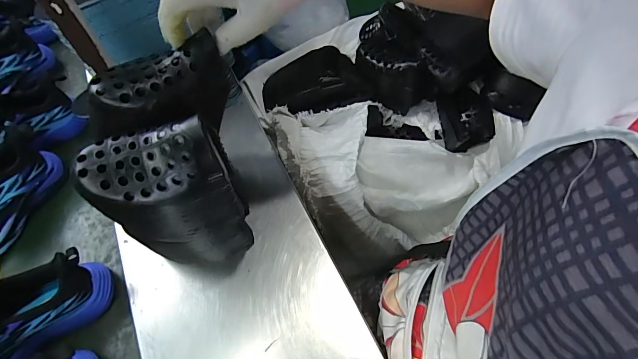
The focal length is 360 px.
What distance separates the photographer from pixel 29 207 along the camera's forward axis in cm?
51.1

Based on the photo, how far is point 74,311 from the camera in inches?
16.16

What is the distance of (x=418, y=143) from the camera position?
68.8cm

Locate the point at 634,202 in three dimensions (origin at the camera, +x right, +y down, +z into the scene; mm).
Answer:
(131, 10, 150)

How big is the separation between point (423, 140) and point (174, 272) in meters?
0.497

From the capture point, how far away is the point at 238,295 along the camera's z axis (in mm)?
426

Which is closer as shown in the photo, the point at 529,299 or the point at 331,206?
the point at 529,299

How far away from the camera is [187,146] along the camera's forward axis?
0.304m

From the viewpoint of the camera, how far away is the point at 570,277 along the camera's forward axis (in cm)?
16.2

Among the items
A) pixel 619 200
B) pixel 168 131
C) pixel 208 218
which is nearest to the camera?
pixel 619 200

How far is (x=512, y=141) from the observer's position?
0.659 meters

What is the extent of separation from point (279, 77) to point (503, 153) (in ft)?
1.518

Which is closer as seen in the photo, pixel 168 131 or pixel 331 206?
pixel 168 131

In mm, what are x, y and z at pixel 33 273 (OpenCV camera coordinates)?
(-317, 104, 402)

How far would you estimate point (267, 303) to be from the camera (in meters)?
0.421

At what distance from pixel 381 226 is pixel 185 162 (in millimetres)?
431

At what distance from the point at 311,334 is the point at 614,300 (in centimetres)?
30.9

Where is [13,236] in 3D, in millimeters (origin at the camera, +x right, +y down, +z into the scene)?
(-420, 79, 499)

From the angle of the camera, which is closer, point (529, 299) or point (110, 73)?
point (529, 299)

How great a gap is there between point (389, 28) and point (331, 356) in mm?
561

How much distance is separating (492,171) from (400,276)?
32.7 centimetres

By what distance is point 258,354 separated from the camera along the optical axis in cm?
39.2

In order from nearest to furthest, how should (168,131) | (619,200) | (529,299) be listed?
(619,200), (529,299), (168,131)
